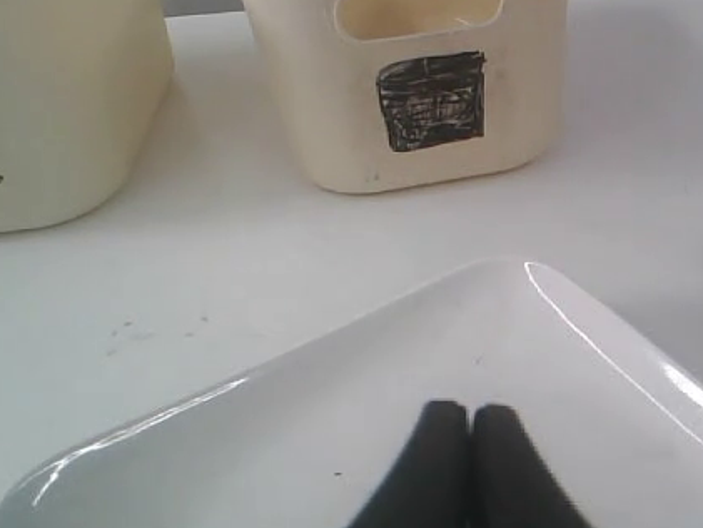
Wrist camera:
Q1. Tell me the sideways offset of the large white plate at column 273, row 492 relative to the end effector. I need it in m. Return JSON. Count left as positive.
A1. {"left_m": 0.072}

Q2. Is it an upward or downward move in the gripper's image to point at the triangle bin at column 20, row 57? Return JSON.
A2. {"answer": "up"}

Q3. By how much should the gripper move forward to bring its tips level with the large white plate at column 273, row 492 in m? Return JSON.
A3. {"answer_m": 0.162}

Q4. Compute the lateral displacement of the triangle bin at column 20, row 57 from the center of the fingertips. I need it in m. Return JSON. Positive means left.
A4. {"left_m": 0.218}

